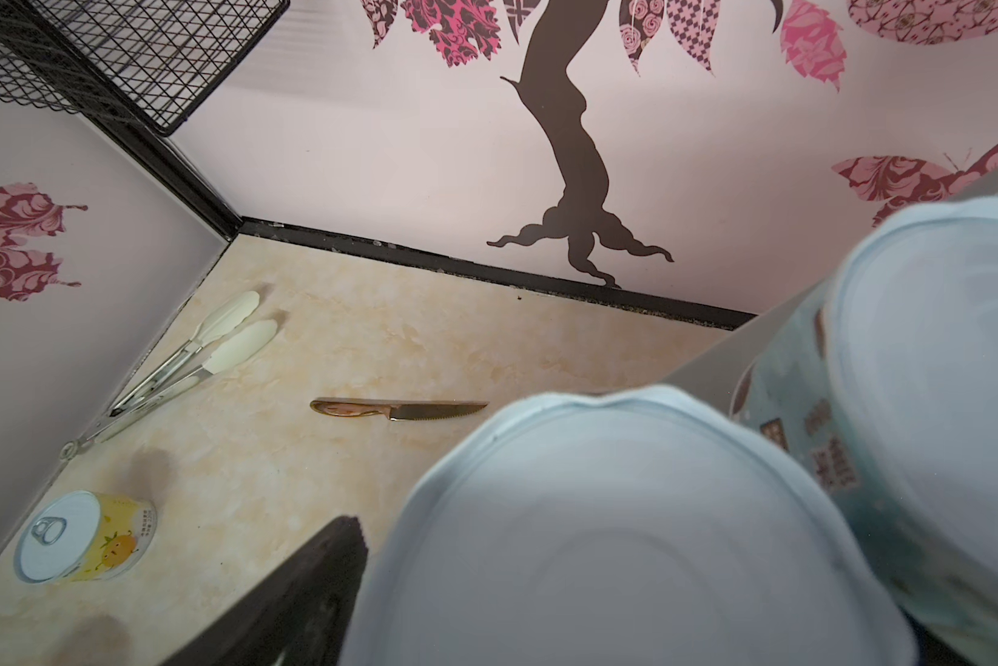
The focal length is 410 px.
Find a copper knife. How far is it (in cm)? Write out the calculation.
Position in the image: (334, 407)
Opposite edges: (311, 407), (476, 412)
Size in the image = sqrt((476 - 311)^2 + (412 - 407)^2) = 165 px
True size: about 20.6 cm
Depth = focal length * true size / size in the image = 410 * 20.6 / 165 = 51.2 cm
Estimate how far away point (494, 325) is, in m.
0.542
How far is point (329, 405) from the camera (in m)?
0.500
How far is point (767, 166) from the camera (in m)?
0.391
